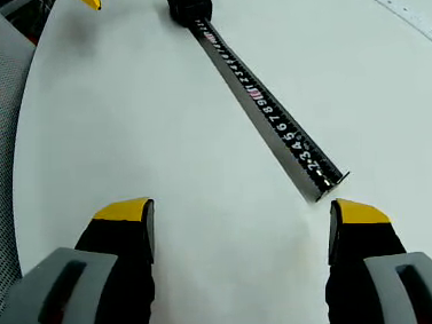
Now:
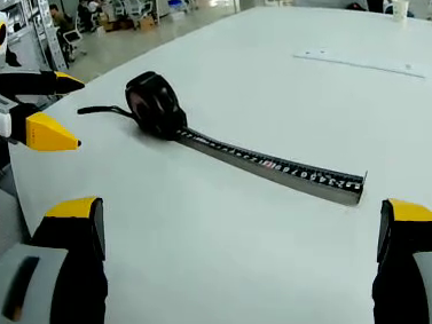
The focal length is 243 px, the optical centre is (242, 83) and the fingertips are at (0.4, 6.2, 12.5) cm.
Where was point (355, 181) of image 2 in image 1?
[330, 173]
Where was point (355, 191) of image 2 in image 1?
[321, 187]
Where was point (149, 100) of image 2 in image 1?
out of view
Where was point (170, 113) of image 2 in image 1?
out of view
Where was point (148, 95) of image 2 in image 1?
out of view
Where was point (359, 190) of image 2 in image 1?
[327, 187]
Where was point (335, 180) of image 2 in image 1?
[309, 156]
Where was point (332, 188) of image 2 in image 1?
[299, 164]
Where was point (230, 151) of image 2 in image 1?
[229, 60]
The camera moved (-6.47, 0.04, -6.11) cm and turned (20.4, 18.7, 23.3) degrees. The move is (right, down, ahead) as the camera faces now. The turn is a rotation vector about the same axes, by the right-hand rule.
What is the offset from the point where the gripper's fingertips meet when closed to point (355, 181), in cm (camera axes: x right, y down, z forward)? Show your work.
Match in image 1: (330, 173)
Lens distortion: too large to triangulate
Estimated depth ≈ 20.1 cm
Right of the camera ≈ 10.8 cm
Down from the camera ≈ 9.3 cm
Offset = (right, down, depth) - fingertips = (10.8, 9.3, 20.1) - (0.4, 6.2, 12.5) = (10.4, 3.1, 7.6) cm
Between the fingers? no
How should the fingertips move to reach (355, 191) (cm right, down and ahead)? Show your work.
Match in image 1: (321, 187)
Lens distortion: too large to triangulate
Estimated depth ≈ 19.0 cm
Right of the camera ≈ 10.4 cm
Down from the camera ≈ 9.9 cm
Offset = (right, down, depth) - fingertips = (10.4, 9.9, 19.0) - (0.4, 6.2, 12.5) = (10.0, 3.7, 6.5) cm
Between the fingers? no
